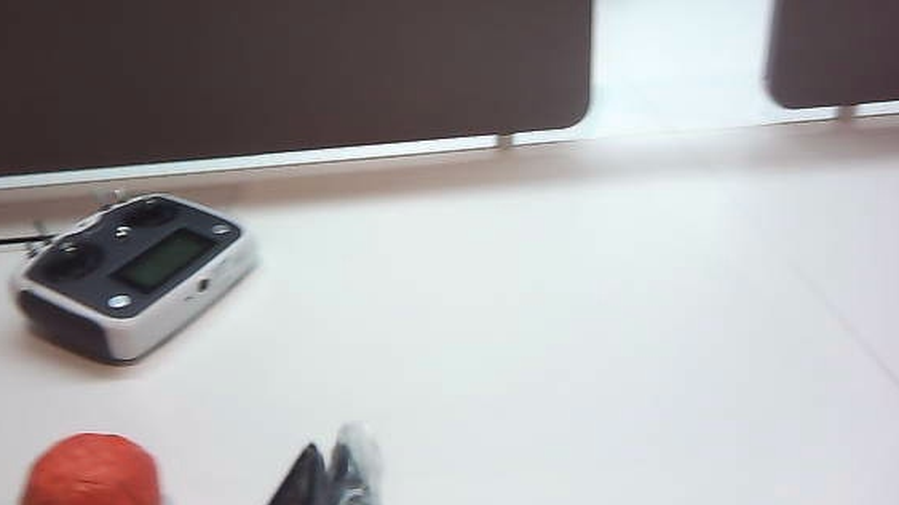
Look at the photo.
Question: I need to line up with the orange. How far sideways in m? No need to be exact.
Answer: Left: 0.16 m.

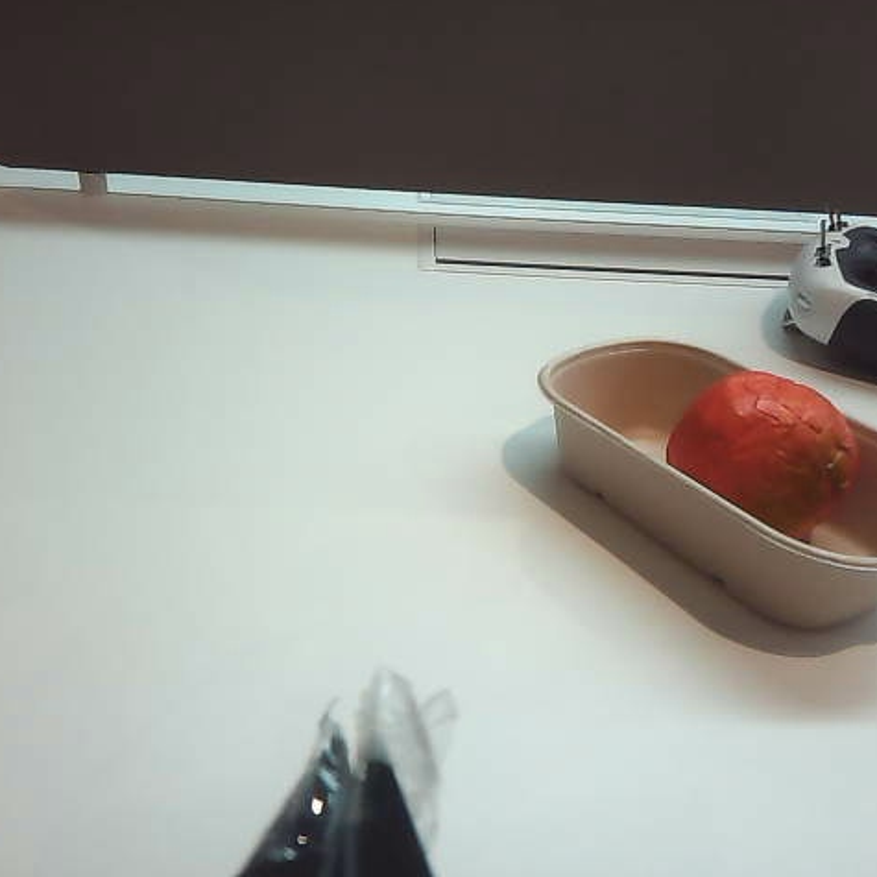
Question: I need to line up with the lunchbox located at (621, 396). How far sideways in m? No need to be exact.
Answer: Right: 0.11 m.

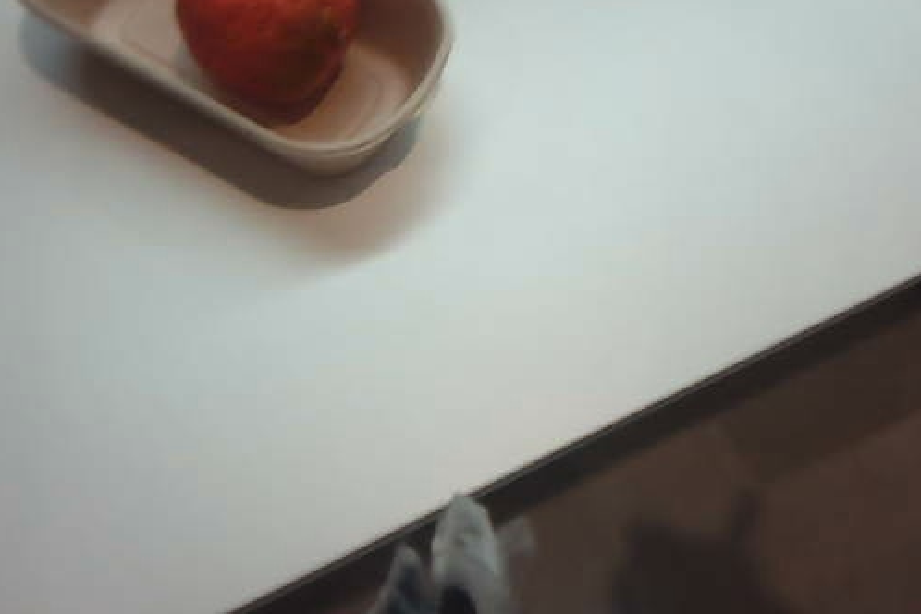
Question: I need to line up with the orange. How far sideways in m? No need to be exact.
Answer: Left: 0.09 m.

